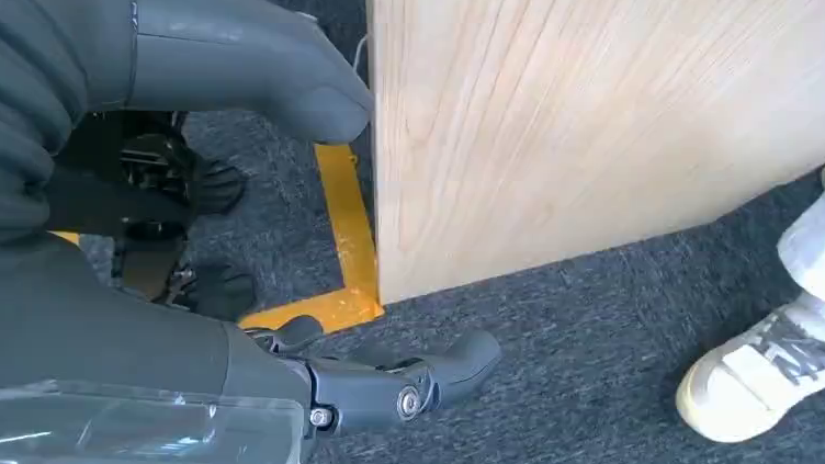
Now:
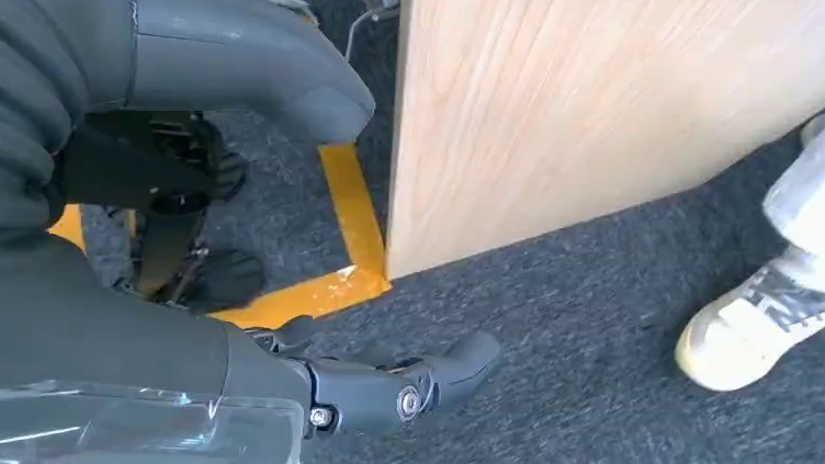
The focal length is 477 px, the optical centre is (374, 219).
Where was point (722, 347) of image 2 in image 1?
[725, 395]
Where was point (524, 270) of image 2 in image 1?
[522, 301]
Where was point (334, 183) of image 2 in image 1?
[332, 202]
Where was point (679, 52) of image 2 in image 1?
[681, 98]
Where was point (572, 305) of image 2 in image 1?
[569, 341]
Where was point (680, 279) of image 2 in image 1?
[685, 320]
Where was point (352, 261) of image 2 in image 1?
[346, 283]
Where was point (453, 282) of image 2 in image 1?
[448, 310]
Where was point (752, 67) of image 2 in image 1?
[762, 113]
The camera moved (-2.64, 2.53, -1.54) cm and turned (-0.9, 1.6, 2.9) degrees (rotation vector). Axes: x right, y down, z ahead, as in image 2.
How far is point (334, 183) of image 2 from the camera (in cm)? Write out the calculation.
In image 1: (332, 202)
Lens distortion: small
Without the rotation = (332, 202) rotated by (0.9, -1.6, -2.9) degrees = (318, 197)
Shift in x = 318 - 334 = -16 px
Pixels from centre = 318 - 374 = -56 px
Depth = (focal length · move right - pixels from centre · move ahead) / shift = (477 · (-2.64) - (-56) · (-1.54)) / (-16) = (-1259.28 - 86.24) / (-16) = -1345.52 / (-16) = 84.1 cm
